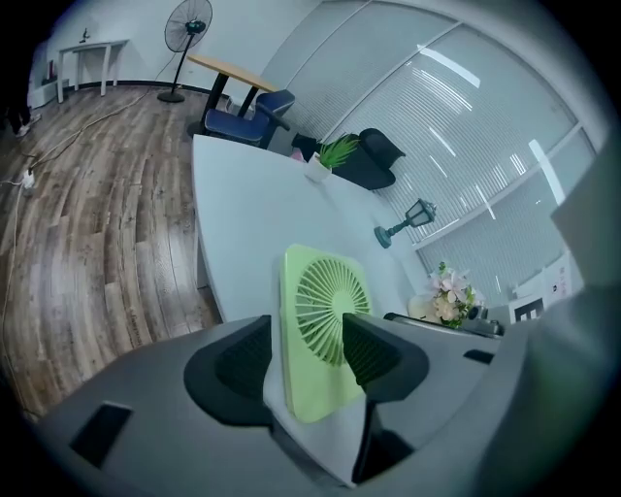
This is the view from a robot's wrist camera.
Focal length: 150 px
Q: What's the depth to the spot at pixel (264, 224), in cm?
A: 18.0 centimetres
Q: Pick the farther one: the spot at pixel (440, 197) or the spot at pixel (301, 333).
A: the spot at pixel (440, 197)
Q: what is distance of the spot at pixel (324, 293) to the camera
Measure in cm.
A: 14.4 centimetres
Q: Camera distance of the spot at pixel (312, 231), in cm?
A: 23.6 centimetres
Q: Along the camera's depth axis, how much farther is the spot at pixel (417, 235) than the spot at pixel (296, 253), in cm?
A: 64.4 centimetres
Q: how far is the spot at pixel (417, 235) from the spot at pixel (312, 231) in real life
Measure in cm.
A: 87.0 centimetres
